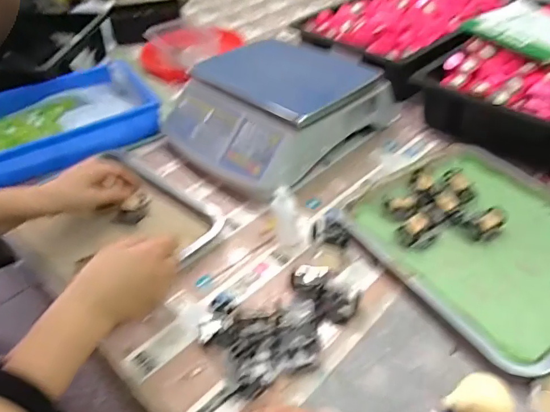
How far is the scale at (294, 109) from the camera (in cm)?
74.4
